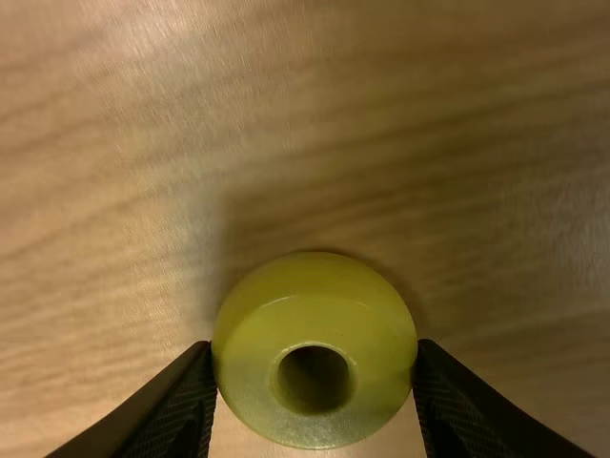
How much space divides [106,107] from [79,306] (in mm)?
53

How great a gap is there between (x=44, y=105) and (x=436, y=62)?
86 millimetres

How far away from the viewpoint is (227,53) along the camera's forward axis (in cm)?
7.8

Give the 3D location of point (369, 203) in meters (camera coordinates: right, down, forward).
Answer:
(0.014, -0.006, 0.089)

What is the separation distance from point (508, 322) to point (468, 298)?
0.046ft

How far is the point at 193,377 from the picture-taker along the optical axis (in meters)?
0.08

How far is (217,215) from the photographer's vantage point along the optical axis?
9.0 cm

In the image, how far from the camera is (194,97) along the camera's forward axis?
81mm

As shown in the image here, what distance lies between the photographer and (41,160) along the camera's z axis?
0.09 meters

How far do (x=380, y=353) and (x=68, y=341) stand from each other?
0.09 metres

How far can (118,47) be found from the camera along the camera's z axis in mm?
78

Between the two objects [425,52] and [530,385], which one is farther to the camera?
[530,385]

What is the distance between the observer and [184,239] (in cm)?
9.2

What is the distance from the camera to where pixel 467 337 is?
0.330 feet

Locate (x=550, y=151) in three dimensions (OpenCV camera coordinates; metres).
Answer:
(0.055, -0.017, 0.084)

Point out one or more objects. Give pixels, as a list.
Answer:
- yellow ring (314, 323)
